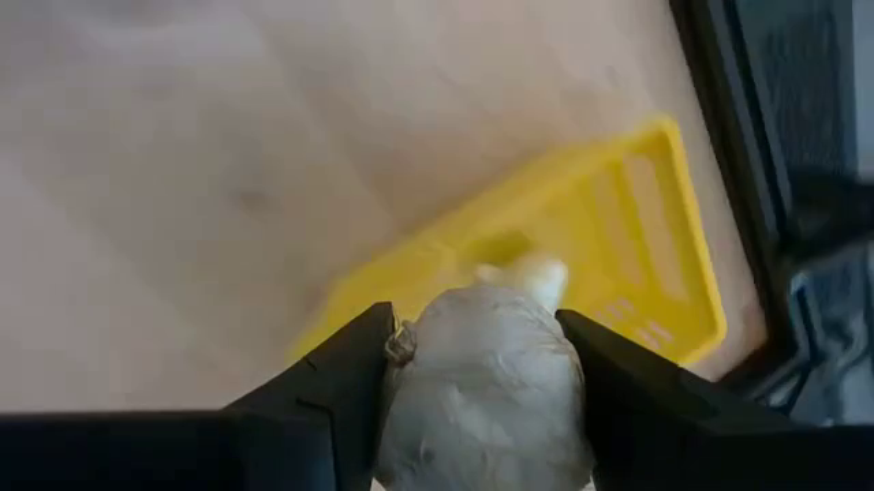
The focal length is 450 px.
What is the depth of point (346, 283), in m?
0.195
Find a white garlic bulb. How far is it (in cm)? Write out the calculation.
Location: (486, 389)
Endpoints: (395, 371), (581, 371)
Span in the image = 581 - 395 = 186 px
Real span ≈ 3.4 cm
Distance = focal length × real span / span in the image = 450 × 3.4 / 186 = 8.2 cm
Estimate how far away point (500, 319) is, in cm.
8.4
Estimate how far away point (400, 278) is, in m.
0.166
